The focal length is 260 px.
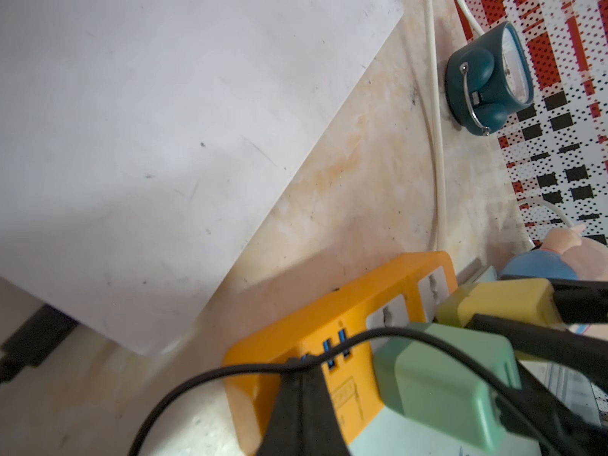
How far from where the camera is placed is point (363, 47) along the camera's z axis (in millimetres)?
175

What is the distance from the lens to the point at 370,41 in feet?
0.595

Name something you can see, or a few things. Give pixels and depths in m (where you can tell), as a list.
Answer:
- yellow charger (499,302): 0.134 m
- thin black cable (208,375)

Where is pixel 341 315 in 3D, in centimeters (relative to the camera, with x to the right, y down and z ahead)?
(1.7, 3.7, 11.9)

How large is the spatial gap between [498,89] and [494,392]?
274 millimetres

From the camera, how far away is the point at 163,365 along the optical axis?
97 millimetres

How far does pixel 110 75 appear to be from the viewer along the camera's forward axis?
0.084 meters

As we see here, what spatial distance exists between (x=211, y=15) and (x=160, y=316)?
11.6 centimetres

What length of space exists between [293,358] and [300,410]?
0.023 m

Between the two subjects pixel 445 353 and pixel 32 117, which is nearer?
pixel 32 117

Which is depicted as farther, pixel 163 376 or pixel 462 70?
pixel 462 70

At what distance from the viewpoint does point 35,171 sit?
7.2 centimetres

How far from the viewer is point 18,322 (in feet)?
0.247

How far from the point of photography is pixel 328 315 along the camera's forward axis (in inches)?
4.78

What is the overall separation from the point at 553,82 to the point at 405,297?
0.448m

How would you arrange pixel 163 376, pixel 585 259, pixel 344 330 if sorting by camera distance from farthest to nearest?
pixel 585 259, pixel 344 330, pixel 163 376

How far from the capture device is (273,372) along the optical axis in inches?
3.59

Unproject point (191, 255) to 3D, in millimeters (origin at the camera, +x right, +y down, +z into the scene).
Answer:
(-42, 9, 95)
